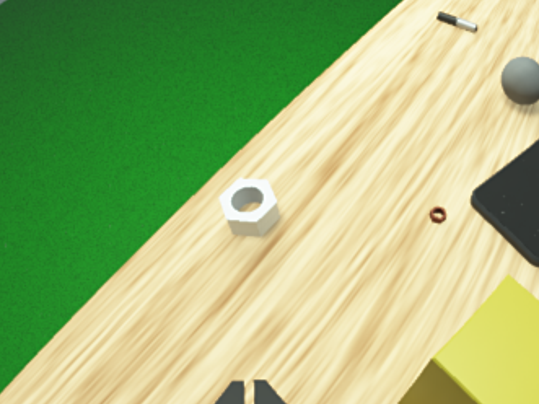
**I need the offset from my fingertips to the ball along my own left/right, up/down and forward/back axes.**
right 211 mm, up 110 mm, forward 166 mm

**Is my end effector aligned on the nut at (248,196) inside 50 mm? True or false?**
true

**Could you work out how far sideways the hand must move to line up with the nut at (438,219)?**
right 116 mm

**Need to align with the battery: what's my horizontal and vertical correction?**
right 215 mm, up 171 mm

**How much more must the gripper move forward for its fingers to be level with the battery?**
287 mm

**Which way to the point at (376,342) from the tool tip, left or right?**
right

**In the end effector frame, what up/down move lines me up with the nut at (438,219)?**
up 18 mm

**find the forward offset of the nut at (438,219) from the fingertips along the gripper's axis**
115 mm

